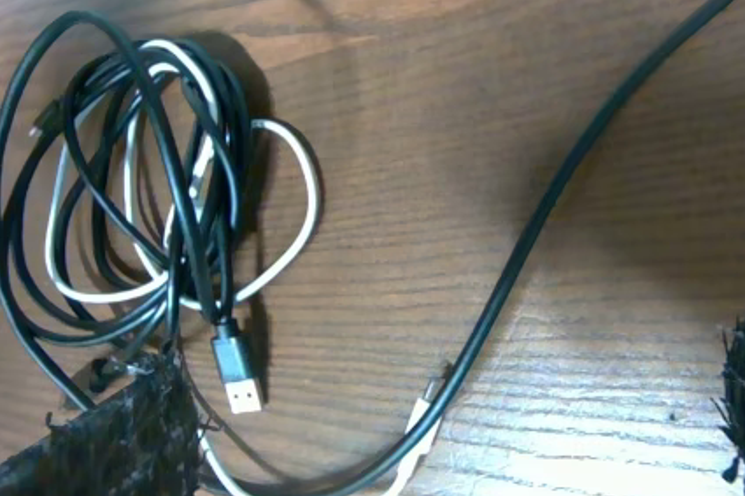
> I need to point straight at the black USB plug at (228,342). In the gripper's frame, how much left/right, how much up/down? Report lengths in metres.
left: 0.077 and down: 0.063
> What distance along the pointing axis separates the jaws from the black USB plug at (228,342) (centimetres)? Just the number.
9.3
